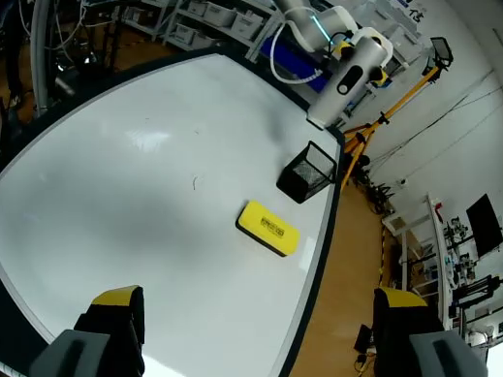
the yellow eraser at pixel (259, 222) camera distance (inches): 13.0
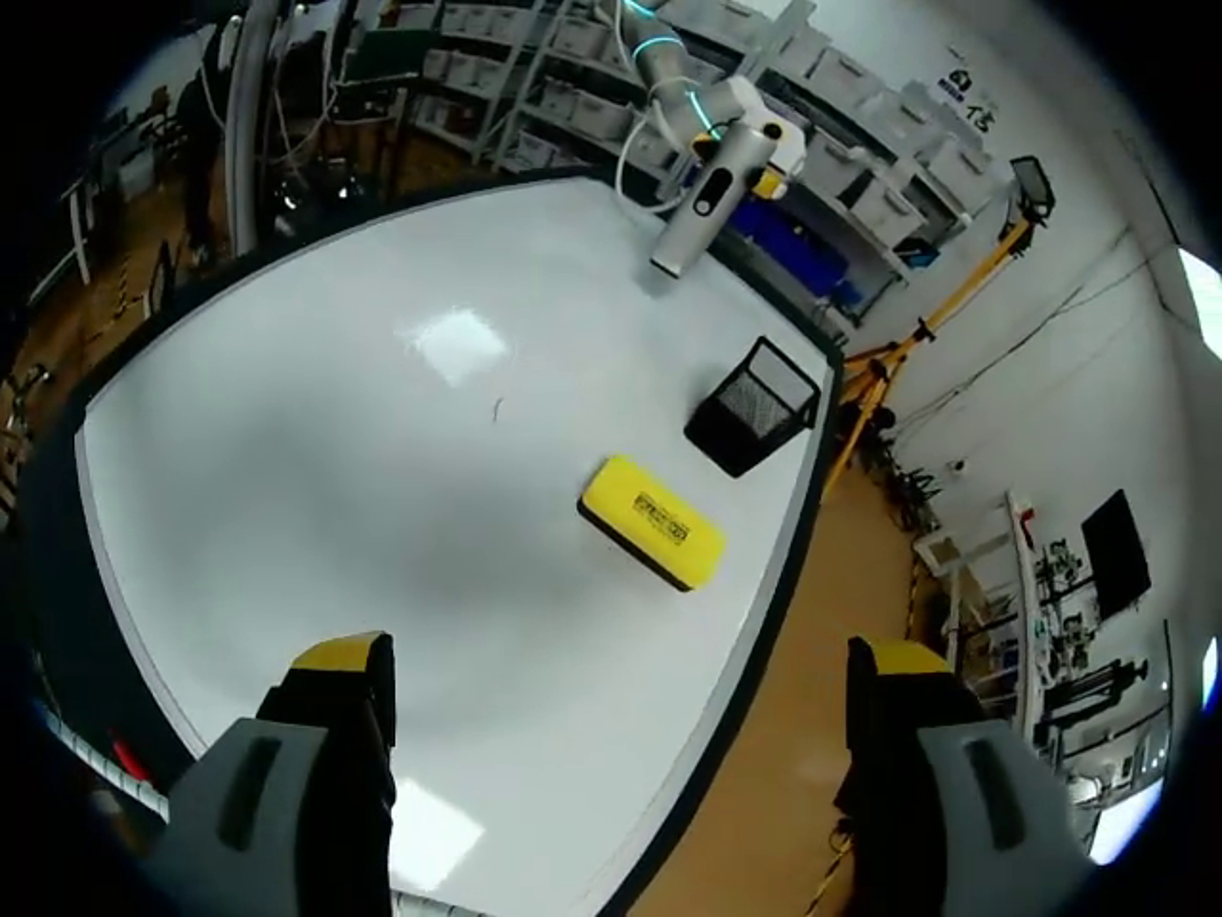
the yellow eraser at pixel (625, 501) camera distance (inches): 11.1
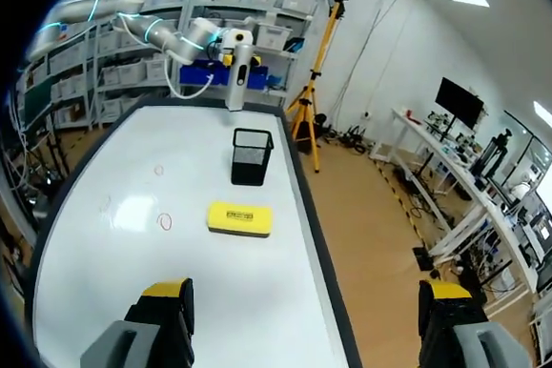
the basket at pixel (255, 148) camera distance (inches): 14.2
